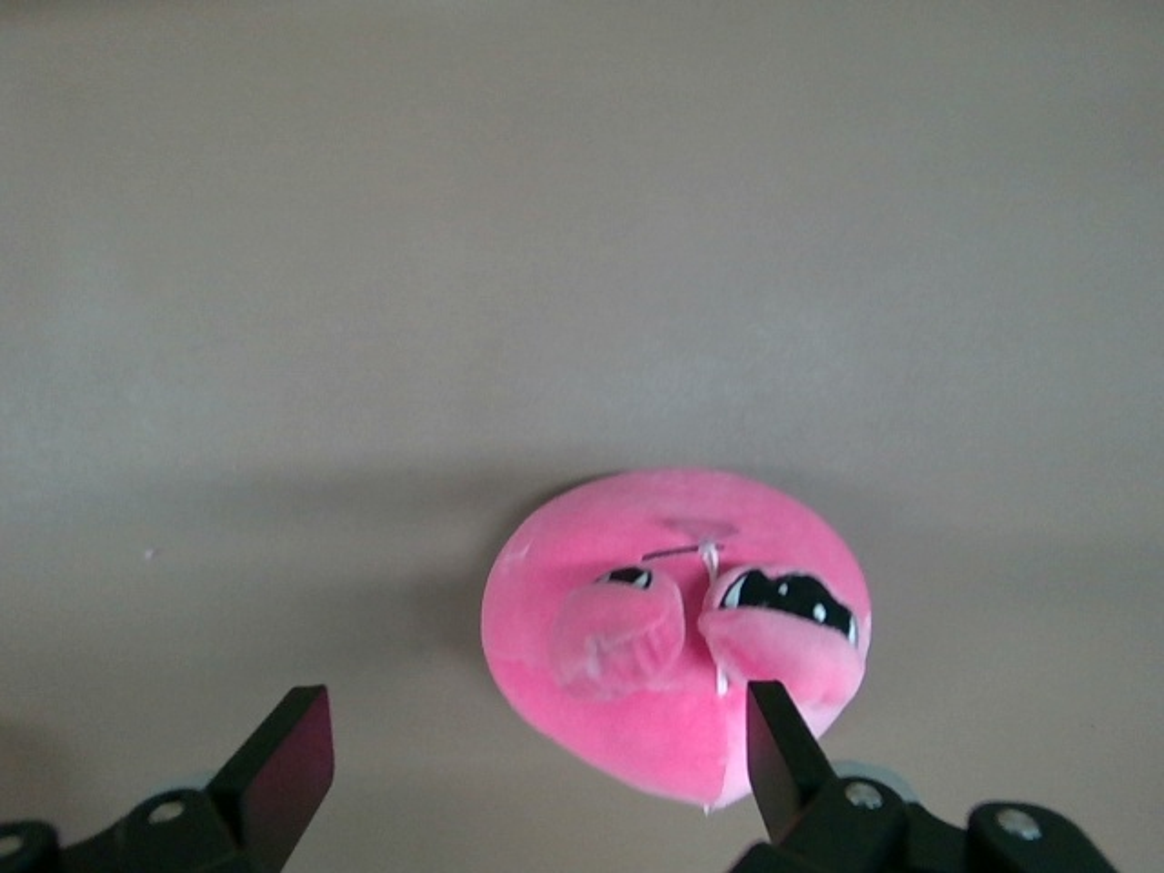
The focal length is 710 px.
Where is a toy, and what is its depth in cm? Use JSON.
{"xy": [657, 590], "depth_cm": 24.1}
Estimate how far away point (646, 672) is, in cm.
22.8
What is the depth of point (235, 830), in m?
0.11
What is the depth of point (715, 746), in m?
0.27
